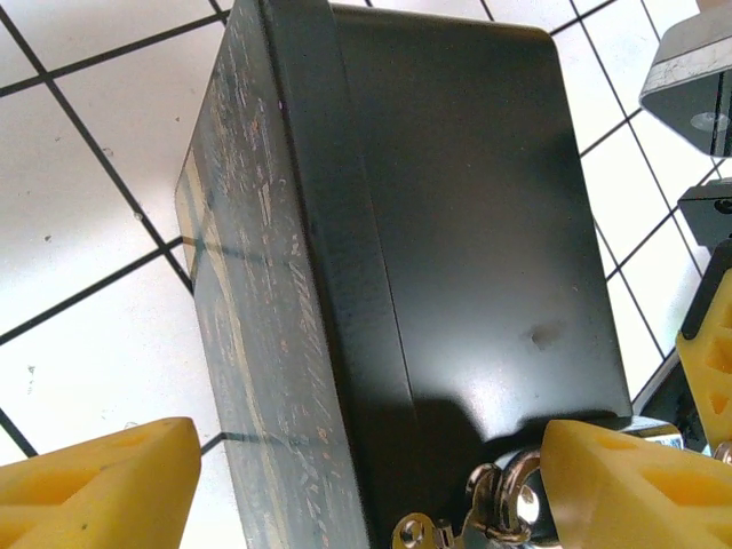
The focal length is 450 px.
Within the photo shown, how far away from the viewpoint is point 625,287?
39.2 centimetres

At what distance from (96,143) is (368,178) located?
0.201m

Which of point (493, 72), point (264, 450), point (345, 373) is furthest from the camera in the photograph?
point (264, 450)

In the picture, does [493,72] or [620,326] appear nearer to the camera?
[493,72]

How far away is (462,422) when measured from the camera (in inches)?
3.71

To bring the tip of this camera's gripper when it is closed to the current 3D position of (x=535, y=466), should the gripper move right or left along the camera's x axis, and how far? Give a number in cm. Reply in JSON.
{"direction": "right", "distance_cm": 3.5}

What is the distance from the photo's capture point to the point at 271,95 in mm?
86

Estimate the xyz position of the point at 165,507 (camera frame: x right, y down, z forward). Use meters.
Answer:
(-0.035, 0.041, 0.080)

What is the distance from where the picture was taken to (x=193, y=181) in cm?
17.8

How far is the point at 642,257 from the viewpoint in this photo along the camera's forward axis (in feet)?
1.332

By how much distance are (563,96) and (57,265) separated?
228 mm

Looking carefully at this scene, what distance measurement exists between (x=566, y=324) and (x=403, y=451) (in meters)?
0.054

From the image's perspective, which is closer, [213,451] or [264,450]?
[264,450]

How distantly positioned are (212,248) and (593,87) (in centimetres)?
38.0

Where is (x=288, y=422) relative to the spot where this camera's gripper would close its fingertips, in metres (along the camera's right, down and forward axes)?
(-0.021, 0.004, 0.024)

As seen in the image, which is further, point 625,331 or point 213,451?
point 625,331

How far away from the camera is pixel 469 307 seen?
0.323 ft

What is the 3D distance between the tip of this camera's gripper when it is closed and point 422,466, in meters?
0.012

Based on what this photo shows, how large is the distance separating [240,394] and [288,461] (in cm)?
5.4

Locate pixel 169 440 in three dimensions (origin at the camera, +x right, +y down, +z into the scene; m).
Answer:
(-0.035, 0.030, 0.082)

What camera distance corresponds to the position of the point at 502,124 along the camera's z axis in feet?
0.356

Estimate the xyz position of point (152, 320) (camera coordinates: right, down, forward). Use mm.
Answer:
(-109, 23, 233)

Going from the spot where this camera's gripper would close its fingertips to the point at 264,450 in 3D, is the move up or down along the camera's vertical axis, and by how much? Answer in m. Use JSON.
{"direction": "down", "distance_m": 0.024}

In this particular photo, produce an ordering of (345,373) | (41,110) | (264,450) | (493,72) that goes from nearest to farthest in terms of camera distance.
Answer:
(345,373), (493,72), (264,450), (41,110)

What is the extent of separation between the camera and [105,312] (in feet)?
0.734

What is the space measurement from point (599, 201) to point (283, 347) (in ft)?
1.202

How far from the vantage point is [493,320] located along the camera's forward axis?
0.332ft
